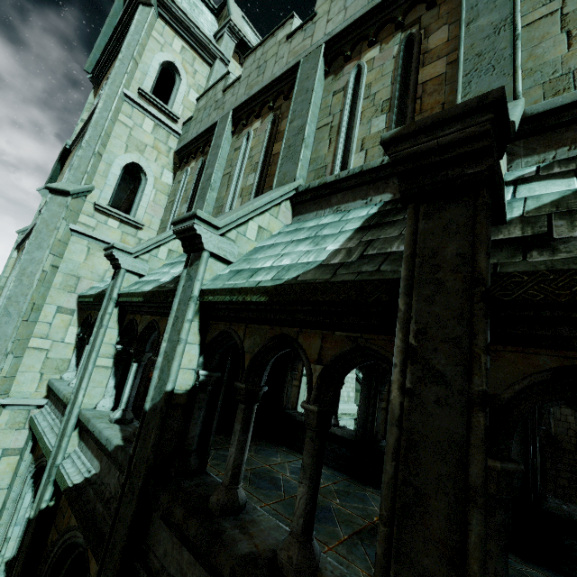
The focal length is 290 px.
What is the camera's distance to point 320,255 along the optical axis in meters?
3.09

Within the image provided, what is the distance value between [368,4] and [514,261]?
6430 mm

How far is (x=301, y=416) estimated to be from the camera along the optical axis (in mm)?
8945

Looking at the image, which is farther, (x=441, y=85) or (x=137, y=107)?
(x=137, y=107)

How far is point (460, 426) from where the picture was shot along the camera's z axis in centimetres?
154

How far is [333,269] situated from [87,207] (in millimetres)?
9027

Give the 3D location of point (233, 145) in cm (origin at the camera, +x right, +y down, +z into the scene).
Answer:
(-152, -397, 802)

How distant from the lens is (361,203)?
14.5 ft

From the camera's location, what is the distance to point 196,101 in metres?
10.7

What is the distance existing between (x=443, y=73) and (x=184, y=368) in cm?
551

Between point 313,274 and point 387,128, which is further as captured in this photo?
point 387,128

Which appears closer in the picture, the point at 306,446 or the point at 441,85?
the point at 306,446

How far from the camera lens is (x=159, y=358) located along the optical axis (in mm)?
3859

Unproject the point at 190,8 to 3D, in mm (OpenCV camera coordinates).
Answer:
(-4130, -11818, 12180)

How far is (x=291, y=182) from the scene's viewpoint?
17.6 ft

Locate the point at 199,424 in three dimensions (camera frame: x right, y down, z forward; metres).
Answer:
(-1.16, 1.77, 3.76)

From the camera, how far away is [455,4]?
442 cm

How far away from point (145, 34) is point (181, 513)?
13520 millimetres

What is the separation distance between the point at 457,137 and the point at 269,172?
17.1ft

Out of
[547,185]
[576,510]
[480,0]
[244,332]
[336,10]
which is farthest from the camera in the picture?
[336,10]

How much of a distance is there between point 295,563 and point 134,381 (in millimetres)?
4218

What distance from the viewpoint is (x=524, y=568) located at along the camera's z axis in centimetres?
473

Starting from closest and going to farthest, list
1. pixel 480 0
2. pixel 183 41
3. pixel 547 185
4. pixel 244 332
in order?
pixel 547 185 → pixel 244 332 → pixel 480 0 → pixel 183 41
